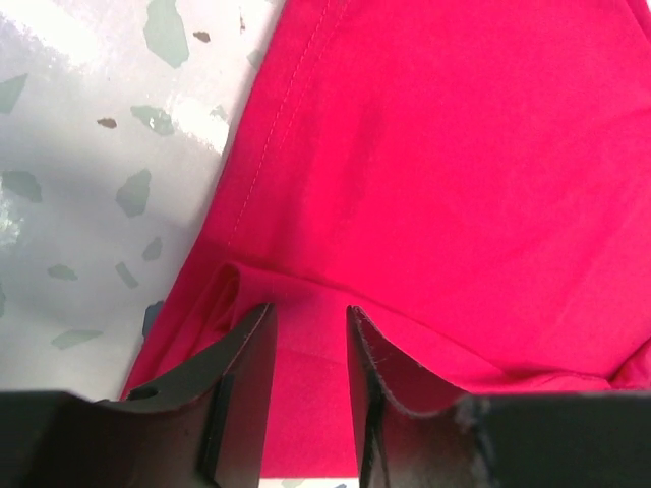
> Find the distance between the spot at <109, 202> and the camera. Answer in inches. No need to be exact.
Somewhere near 5 inches.
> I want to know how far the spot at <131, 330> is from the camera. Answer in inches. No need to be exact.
6 inches.
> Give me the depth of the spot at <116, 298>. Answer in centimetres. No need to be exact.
Somewhere near 14 centimetres.
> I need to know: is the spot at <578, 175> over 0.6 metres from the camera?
No.
